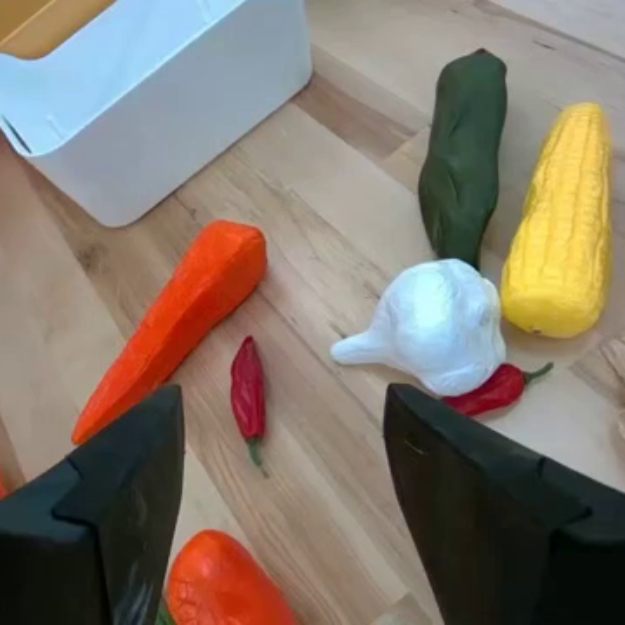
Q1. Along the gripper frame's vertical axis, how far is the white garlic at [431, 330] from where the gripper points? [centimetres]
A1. Down by 2.4 cm

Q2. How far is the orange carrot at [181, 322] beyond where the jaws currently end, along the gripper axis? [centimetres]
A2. 17.8 cm

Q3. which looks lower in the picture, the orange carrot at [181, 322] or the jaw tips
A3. The jaw tips

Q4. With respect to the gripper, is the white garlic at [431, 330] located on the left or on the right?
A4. Right

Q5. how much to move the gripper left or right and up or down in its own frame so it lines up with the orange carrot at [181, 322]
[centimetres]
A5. Left by 3.7 cm, down by 5.0 cm

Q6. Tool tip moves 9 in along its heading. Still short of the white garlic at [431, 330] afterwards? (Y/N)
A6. N

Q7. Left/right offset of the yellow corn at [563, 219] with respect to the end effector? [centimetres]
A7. Right by 12.7 cm

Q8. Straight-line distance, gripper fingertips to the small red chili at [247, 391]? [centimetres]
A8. 16.5 cm

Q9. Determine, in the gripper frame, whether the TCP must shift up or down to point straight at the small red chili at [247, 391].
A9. Down

